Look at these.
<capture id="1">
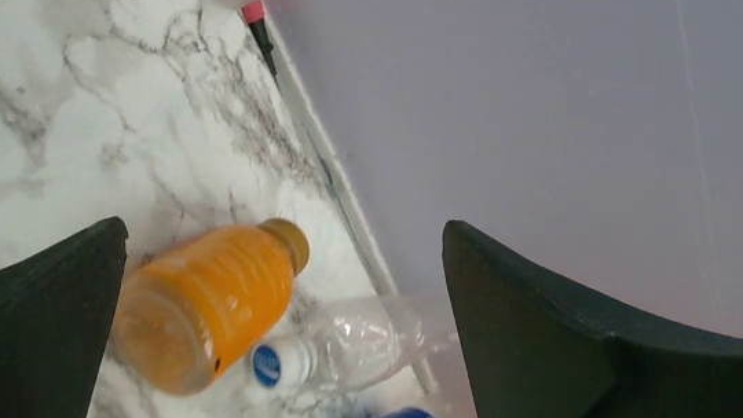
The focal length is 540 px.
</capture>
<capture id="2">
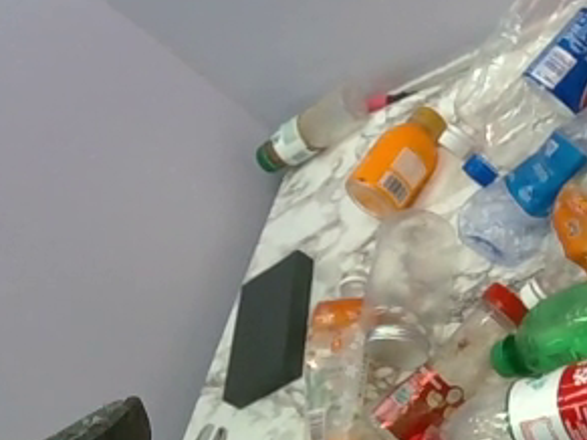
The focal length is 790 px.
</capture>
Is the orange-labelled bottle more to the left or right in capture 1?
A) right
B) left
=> B
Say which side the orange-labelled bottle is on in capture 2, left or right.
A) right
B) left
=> A
